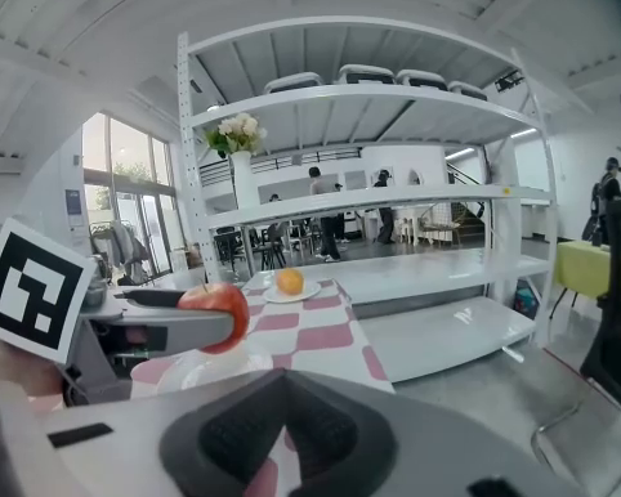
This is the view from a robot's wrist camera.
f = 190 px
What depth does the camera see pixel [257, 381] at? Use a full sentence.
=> Pixel [257, 381] appears at a camera distance of 8.1 cm.
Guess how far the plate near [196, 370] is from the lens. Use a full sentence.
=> The plate near [196, 370] has a depth from the camera of 20.2 cm.
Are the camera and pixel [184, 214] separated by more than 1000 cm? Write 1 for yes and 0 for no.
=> 0
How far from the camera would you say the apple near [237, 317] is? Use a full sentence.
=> The depth of the apple near [237, 317] is 17.6 cm.
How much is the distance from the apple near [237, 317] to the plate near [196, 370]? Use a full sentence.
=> The distance separating the apple near [237, 317] and the plate near [196, 370] is roughly 12.4 cm.
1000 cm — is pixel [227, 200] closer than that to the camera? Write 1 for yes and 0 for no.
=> 1
